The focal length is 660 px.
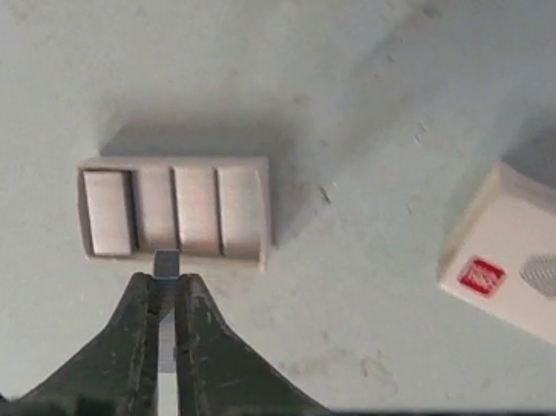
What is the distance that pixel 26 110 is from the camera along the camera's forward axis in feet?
0.65

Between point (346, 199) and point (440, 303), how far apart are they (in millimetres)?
39

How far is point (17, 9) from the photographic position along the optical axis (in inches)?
7.41

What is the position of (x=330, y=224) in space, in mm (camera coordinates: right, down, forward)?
(14, 5, 191)

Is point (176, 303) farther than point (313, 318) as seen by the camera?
No

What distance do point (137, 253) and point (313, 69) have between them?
74 millimetres

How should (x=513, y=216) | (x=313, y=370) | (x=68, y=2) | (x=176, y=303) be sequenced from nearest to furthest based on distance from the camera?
(x=176, y=303) → (x=513, y=216) → (x=68, y=2) → (x=313, y=370)

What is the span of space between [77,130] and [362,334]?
0.10 metres

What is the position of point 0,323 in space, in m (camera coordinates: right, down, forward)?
(-0.100, 0.042, 0.226)

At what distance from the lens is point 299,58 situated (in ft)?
0.58

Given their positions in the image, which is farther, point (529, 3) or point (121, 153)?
point (121, 153)

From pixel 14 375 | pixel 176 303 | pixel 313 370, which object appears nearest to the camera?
pixel 176 303

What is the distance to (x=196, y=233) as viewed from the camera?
0.626 ft

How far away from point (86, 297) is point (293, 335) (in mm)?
70

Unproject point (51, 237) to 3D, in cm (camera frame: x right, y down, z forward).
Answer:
(-7.5, 1.0, 21.0)

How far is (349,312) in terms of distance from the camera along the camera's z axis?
198 mm

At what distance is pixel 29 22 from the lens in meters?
0.19

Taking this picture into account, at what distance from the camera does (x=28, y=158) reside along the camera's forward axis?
0.666 feet

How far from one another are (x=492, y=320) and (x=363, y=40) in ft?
0.27

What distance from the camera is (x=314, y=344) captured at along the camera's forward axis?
8.03 inches

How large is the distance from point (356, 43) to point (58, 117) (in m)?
0.09

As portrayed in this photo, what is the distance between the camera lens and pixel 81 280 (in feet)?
0.70

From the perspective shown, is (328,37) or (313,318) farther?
(313,318)
